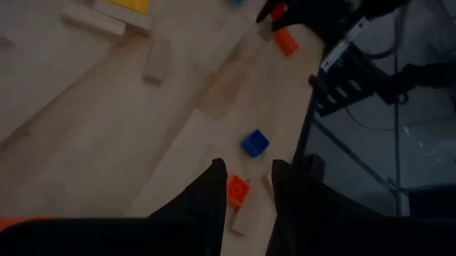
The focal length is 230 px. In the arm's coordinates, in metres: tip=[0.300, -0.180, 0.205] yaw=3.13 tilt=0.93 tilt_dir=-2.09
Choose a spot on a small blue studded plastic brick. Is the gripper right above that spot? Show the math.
Small blue studded plastic brick: pixel (255, 143)
Going straight down, the gripper lands at: (140, 207)
Gap right in the image ≈ 0.150 m
Gap up in the image ≈ 0.102 m
Image right, in the arm's axes = (cos(yaw), sin(yaw)) = (cos(3.13), sin(3.13)) = (-1.000, 0.012)
Image up, in the arm's axes = (-sin(yaw), cos(yaw)) = (-0.012, -1.000)
Move = gap right · image right + gap up · image up = 0.150 · (-1.000, 0.012) + 0.102 · (-0.012, -1.000) = (-0.151, -0.100) m
Goal = tip + move = (0.300, -0.180) + (-0.151, -0.100) = (0.149, -0.280) m
Distance to move = √((-0.151)² + (-0.100)²) = 0.181 m
Lined up (within 0.02 m)? 0.181 ≥ 0.02, so no
